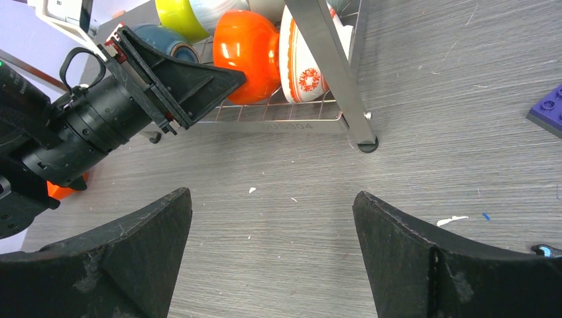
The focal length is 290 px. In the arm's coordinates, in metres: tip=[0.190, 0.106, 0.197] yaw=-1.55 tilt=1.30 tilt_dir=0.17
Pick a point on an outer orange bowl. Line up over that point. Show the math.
Outer orange bowl: at (246, 34)
Where the gripper would land: (357, 240)
Offset right in the image ≈ -0.062 m
Offset up in the image ≈ 0.195 m
Image right, in the arm's axes = (cos(yaw), sin(yaw)) = (cos(-1.55), sin(-1.55)) = (0.021, -1.000)
Image up, in the arm's axes = (-sin(yaw), cos(yaw)) = (1.000, 0.021)
Move = offset right × image right + offset up × image up = -0.062 × (0.021, -1.000) + 0.195 × (1.000, 0.021) = (0.194, 0.066) m
Target = tip + move = (0.190, 0.106) + (0.194, 0.066) = (0.384, 0.172) m
Distance to move = √(0.194² + 0.066²) = 0.205 m
Lined up already (within 0.02 m)? 0.205 ≥ 0.02, so no
